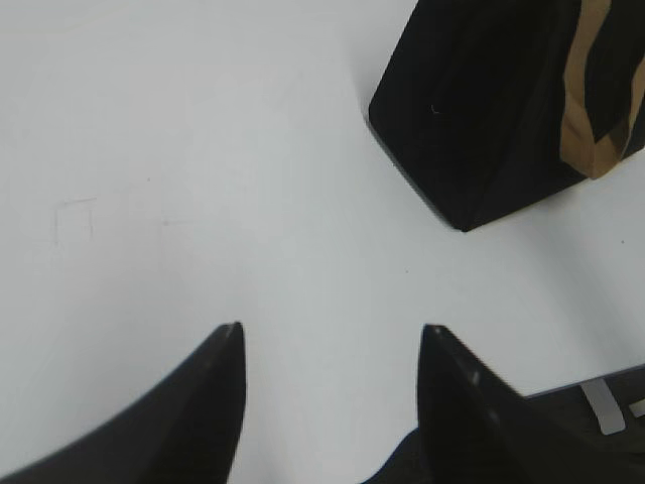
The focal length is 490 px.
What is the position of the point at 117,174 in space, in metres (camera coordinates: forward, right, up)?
(0.446, -0.186, 0.048)

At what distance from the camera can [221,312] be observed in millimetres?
376

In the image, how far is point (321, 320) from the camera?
37.8cm

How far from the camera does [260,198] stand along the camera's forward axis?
1.450 ft

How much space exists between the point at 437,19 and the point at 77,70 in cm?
37.9

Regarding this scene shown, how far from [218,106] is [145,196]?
131 millimetres

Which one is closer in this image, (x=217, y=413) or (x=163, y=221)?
(x=217, y=413)

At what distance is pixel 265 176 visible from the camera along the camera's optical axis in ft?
1.498

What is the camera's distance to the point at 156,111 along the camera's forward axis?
0.497 metres

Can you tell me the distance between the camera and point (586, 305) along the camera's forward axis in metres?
0.398

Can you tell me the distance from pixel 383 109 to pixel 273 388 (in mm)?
271

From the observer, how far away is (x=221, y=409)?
96 mm

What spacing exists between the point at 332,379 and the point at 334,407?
1.9 centimetres

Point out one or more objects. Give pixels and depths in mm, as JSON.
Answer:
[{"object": "bag", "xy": [474, 121], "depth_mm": 371}]

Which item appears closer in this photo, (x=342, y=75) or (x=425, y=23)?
(x=425, y=23)

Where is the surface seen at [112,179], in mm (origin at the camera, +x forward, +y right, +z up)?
(441, -189, 43)

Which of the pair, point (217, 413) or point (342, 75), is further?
point (342, 75)

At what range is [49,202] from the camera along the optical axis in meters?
0.422
